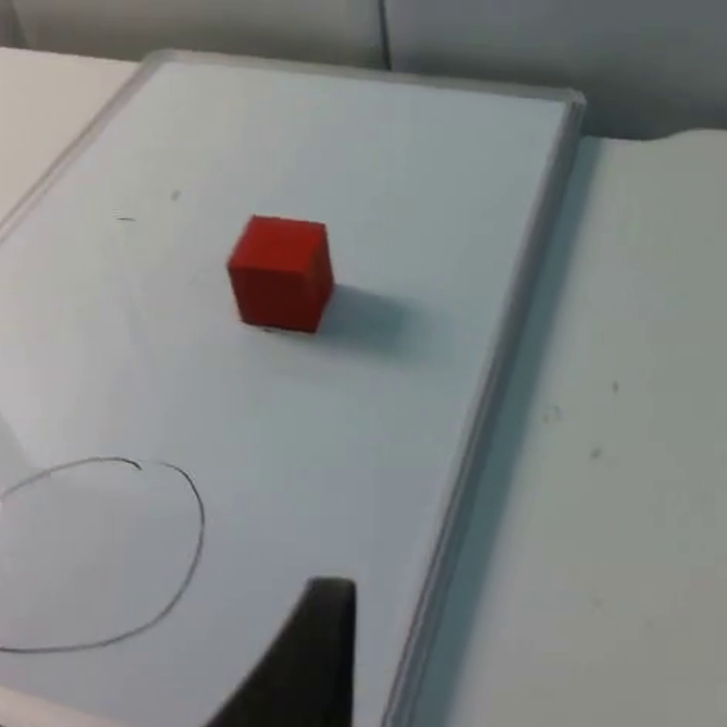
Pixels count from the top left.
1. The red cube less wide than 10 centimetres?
yes
